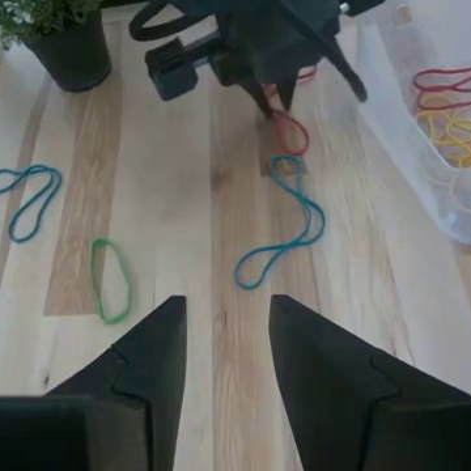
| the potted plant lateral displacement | left: 130 mm |
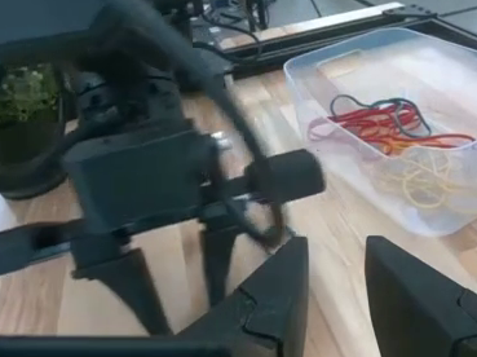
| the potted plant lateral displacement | left: 249 mm |
